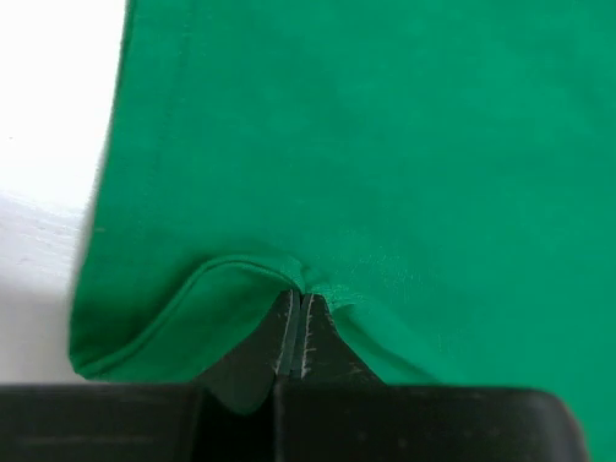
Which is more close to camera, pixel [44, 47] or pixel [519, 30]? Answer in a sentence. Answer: Of pixel [44, 47] and pixel [519, 30], the camera is closer to pixel [44, 47].
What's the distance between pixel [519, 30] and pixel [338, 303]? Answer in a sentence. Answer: Measured in 3D, the distance from pixel [519, 30] to pixel [338, 303] is 0.142m.
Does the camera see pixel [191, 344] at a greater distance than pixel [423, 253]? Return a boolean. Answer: False
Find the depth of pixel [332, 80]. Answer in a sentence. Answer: Looking through the camera, pixel [332, 80] is about 0.175m away.
